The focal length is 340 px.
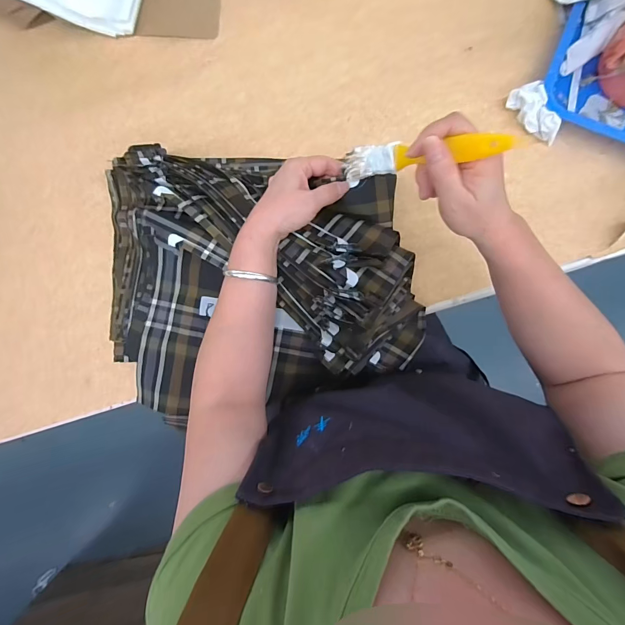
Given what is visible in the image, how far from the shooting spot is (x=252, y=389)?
35.2 centimetres

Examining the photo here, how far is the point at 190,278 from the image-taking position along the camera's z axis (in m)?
0.429

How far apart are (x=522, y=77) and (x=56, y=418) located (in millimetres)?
760

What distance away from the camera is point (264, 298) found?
364mm

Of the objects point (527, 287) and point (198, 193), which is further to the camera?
point (198, 193)

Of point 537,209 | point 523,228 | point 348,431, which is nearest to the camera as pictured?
point 348,431

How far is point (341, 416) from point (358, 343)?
0.405ft

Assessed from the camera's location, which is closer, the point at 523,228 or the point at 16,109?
the point at 523,228

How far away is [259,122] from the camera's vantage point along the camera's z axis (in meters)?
0.465

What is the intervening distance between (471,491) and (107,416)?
227.4 centimetres

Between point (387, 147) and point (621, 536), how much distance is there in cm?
32.1

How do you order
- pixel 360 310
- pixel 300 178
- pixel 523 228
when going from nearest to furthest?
pixel 523 228
pixel 300 178
pixel 360 310

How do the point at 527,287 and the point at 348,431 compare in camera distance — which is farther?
the point at 527,287

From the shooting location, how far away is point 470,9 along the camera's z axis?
46.8 centimetres

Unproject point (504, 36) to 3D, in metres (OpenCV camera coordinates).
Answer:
(0.260, -0.374, 0.465)

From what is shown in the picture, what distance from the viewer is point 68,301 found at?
461 mm

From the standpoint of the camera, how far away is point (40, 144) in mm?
468

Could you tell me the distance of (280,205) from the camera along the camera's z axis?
35.0 cm

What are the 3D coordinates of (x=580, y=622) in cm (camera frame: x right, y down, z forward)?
(12.1, 14.1, 15.6)

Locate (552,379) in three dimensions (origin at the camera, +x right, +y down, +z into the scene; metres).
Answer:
(0.241, 0.068, 0.345)

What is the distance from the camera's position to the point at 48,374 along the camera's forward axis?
0.451 metres

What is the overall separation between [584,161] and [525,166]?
0.083 meters

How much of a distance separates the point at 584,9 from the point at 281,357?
1.948 ft
